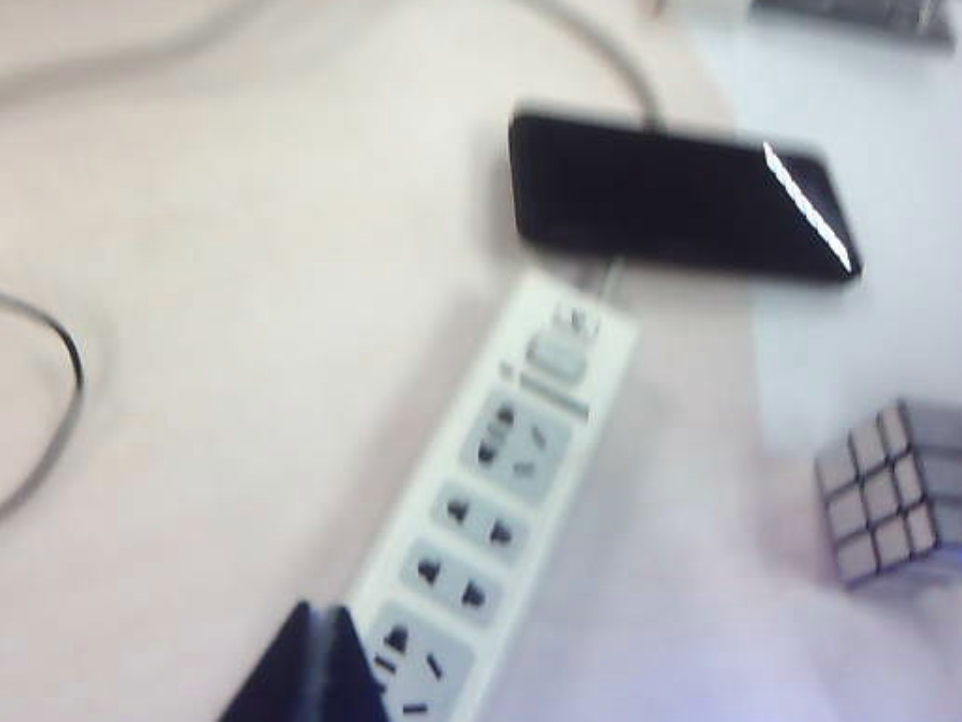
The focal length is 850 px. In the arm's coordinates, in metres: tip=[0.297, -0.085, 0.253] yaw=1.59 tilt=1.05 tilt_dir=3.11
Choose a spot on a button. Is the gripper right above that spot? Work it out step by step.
Button: at (550, 366)
Going straight down, the gripper lands: below the image
Offset right in the image ≈ 0.083 m
Offset up in the image ≈ 0.127 m
Image right, in the arm's axes = (cos(yaw), sin(yaw)) = (cos(1.59), sin(1.59)) = (-0.019, 1.000)
Image up, in the arm's axes = (-sin(yaw), cos(yaw)) = (-1.000, -0.019)
Move = offset right · image right + offset up · image up = 0.083 · (-0.019, 1.000) + 0.127 · (-1.000, -0.019) = (-0.129, 0.081) m
Goal = tip + move = (0.297, -0.085) + (-0.129, 0.081) = (0.168, -0.004) m
Distance to move = √((-0.129)² + 0.081²) = 0.152 m
Lined up (within 0.02 m)? 0.152 ≥ 0.02, so no
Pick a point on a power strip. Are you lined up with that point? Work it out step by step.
Power strip: at (492, 524)
Going straight down, the gripper lands: below the image
Offset right in the image ≈ 0.059 m
Offset up in the image ≈ 0.066 m
Image right, in the arm's axes = (cos(yaw), sin(yaw)) = (cos(1.59), sin(1.59)) = (-0.019, 1.000)
Image up, in the arm's axes = (-sin(yaw), cos(yaw)) = (-1.000, -0.019)
Move = offset right · image right + offset up · image up = 0.059 · (-0.019, 1.000) + 0.066 · (-1.000, -0.019) = (-0.067, 0.058) m
Goal = tip + move = (0.297, -0.085) + (-0.067, 0.058) = (0.230, -0.027) m
Distance to move = √((-0.067)² + 0.058²) = 0.089 m
Lined up (within 0.02 m)? 0.089 ≥ 0.02, so no
